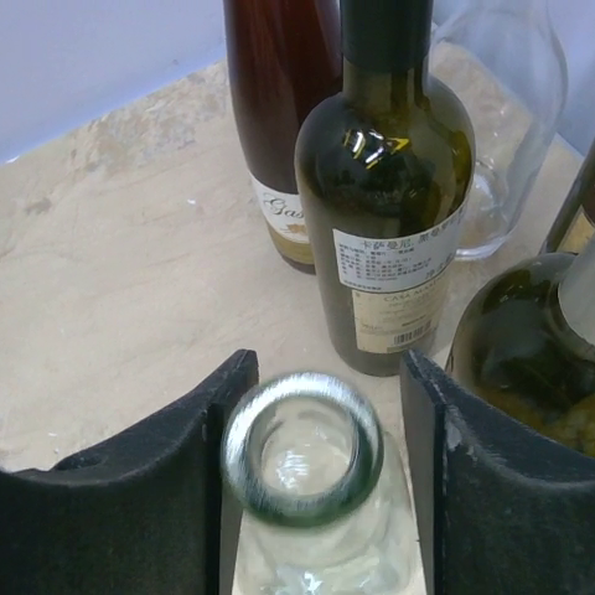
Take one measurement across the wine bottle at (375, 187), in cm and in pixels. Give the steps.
Physical size ≈ 6.6 cm
Edge pixels: (299, 187), (466, 187)
Size in the image = 466 − 299 = 167 px
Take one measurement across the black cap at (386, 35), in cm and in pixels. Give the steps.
Physical size ≈ 2.7 cm
Edge pixels: (342, 35), (429, 35)
Size in the image = 429 − 342 = 87 px
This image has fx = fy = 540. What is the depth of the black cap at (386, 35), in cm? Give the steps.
Distance from the camera = focal length × physical size ÷ size in the image = 540 × 2.7 ÷ 87 = 16.8 cm
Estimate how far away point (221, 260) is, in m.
0.421
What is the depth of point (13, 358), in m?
0.397
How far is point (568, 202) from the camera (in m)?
0.267
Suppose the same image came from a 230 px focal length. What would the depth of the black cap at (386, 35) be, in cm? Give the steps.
Distance from the camera = focal length × physical size ÷ size in the image = 230 × 2.7 ÷ 87 = 7.1 cm
